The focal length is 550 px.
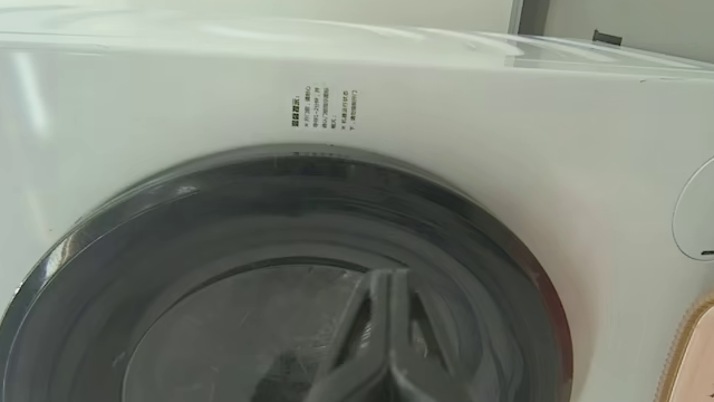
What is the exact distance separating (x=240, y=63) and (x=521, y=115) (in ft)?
0.693

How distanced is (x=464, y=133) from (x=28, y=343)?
367 mm

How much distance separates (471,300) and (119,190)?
0.286 meters

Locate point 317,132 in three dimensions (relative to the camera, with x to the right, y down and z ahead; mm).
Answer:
(-27, -49, 421)

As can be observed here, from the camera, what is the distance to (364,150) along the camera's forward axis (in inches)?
16.78

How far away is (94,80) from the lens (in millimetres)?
405

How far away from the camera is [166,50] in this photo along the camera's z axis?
1.321 ft

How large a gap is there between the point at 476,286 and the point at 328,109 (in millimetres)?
184

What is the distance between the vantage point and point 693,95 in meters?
0.433

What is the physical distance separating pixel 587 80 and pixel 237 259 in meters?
0.309

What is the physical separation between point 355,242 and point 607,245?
22.5 cm

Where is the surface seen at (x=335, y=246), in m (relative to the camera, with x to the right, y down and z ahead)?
(-0.016, 0.038, 0.451)

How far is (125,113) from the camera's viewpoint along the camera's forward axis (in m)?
0.412

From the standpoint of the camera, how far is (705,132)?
1.451 ft

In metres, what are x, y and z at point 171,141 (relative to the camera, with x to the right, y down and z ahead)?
(-0.131, -0.041, 0.419)

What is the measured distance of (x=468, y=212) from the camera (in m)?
0.421

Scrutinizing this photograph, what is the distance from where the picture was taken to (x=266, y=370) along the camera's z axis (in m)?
0.519

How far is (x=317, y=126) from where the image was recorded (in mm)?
420
